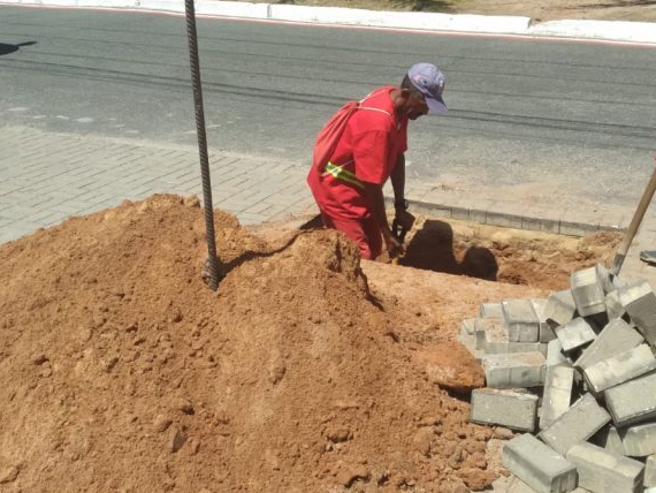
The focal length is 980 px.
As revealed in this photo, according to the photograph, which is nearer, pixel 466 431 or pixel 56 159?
pixel 466 431

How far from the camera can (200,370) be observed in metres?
3.86

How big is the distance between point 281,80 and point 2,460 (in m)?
8.18

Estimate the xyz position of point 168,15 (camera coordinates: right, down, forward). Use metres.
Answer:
(-2.76, -4.00, 17.00)

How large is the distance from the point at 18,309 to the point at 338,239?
1.39 m

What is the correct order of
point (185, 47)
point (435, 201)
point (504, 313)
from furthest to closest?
point (185, 47) > point (435, 201) > point (504, 313)

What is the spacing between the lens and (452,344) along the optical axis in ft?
13.9

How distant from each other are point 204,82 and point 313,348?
25.3 feet

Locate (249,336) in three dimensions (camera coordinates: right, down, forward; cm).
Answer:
(-31, 36, 394)

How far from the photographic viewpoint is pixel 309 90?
1068cm

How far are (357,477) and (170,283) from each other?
1211 millimetres

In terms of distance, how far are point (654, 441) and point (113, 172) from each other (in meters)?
5.25

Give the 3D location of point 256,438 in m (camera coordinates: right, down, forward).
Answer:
(-0.26, 0.70, 3.62)

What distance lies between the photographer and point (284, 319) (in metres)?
3.94

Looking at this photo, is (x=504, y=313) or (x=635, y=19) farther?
(x=635, y=19)

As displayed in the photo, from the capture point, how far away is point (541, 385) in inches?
154

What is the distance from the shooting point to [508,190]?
23.1 ft

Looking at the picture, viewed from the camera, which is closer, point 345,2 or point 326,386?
point 326,386

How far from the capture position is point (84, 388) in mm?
3673

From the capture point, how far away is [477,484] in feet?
11.7

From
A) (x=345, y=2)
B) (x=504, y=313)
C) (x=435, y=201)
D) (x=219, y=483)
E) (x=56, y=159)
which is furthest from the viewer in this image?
(x=345, y=2)

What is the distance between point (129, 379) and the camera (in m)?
3.71

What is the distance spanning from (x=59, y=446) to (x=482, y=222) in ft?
11.8
